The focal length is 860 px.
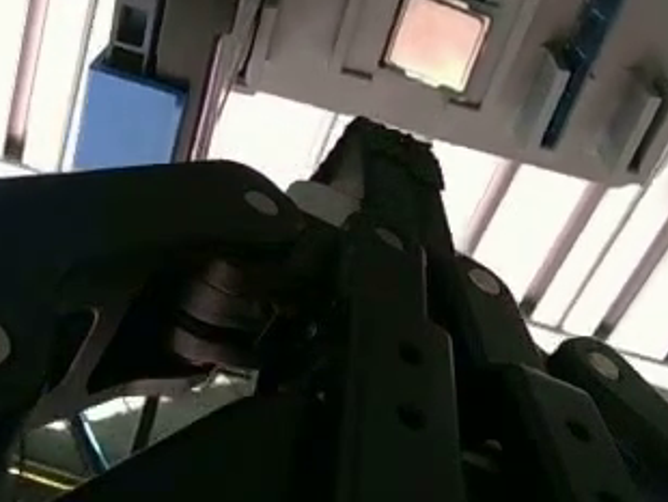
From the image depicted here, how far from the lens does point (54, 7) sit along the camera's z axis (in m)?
0.328

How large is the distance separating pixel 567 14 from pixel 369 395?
10.43 inches

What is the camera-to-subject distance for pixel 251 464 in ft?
0.262

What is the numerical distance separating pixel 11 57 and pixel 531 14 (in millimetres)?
203

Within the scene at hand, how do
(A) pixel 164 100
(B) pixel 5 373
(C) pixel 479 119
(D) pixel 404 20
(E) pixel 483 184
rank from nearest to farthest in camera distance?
(B) pixel 5 373, (A) pixel 164 100, (D) pixel 404 20, (C) pixel 479 119, (E) pixel 483 184

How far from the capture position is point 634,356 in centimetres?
41.6

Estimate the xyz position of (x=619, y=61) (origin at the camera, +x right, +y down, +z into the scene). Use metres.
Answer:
(0.108, -0.072, 0.323)

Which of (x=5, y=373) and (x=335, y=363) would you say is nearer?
(x=5, y=373)

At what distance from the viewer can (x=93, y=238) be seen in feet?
0.299

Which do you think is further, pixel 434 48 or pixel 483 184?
pixel 483 184

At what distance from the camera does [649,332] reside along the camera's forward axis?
0.407 meters

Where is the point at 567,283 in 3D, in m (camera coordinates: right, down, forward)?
(0.107, 0.015, 0.393)

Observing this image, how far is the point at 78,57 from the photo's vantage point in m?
0.339

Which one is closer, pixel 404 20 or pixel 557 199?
pixel 404 20

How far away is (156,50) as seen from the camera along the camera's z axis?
174 millimetres

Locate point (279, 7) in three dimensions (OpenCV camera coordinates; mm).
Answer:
(-20, -90, 314)

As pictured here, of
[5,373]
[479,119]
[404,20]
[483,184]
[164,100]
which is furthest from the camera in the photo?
[483,184]

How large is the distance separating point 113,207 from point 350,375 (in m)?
0.034

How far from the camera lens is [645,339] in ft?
1.344

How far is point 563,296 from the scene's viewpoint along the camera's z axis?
1.301 ft

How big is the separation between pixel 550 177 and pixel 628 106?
5.1cm

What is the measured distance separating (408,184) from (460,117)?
0.197m

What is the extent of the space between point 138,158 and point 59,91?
18.6cm
